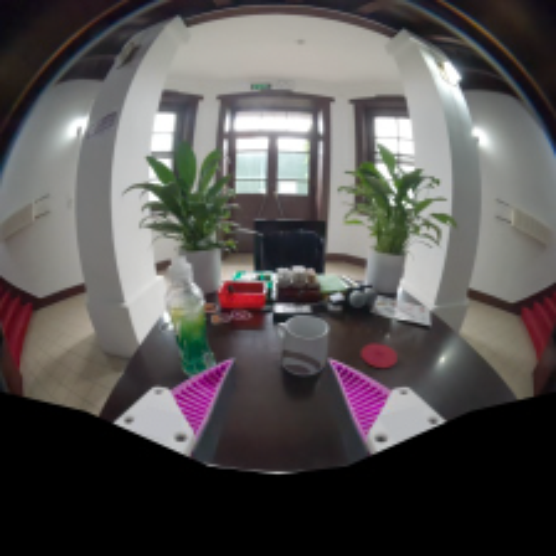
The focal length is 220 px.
How far is the cup seen at (304, 343) from me, looking through this camera? Report lengths in centimetres. Tell me briefly.
Around 37.0 centimetres.
What's the spatial distance between the coaster seen at (381, 358) and the door seen at (274, 155)? Report lengths in centimetres. Tell me briefly.
Roughly 370.4 centimetres in a straight line.
Of the bottle seen at (189, 326) and the coaster seen at (381, 358), which has the smaller depth? Tell me briefly.
The bottle is the nearer one.
What's the range from the camera to the tray seen at (242, 299)? Report lengths in centimetres. Tell me briefly.
Around 62.4 centimetres.
Tell me the distance from the viewpoint to the bench seen at (274, 410). Report lengths in centimetres. Tell me briefly.
Looks like 30.9 centimetres.
